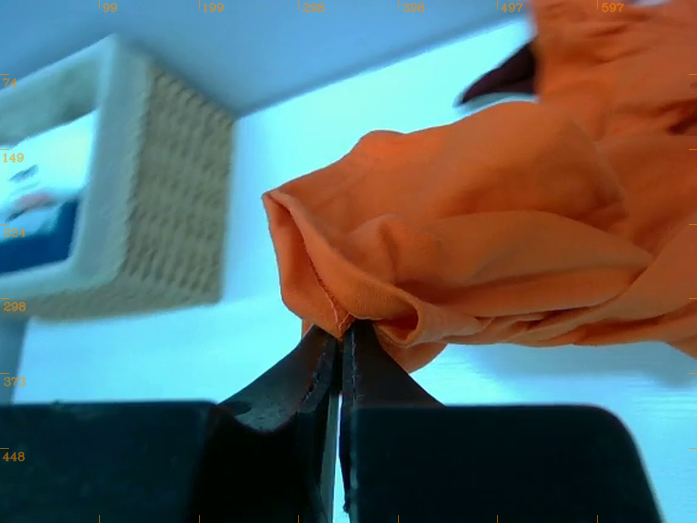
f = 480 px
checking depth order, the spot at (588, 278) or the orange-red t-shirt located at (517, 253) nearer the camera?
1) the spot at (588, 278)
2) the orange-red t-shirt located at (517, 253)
2
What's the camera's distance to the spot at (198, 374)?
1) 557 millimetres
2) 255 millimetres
1
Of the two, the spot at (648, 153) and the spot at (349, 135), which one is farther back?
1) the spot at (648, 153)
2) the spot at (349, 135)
2
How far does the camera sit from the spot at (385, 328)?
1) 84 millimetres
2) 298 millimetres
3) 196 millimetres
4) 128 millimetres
4
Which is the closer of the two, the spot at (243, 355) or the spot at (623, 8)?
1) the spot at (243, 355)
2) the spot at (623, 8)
2
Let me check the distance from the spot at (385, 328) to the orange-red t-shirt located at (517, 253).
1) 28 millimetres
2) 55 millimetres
2
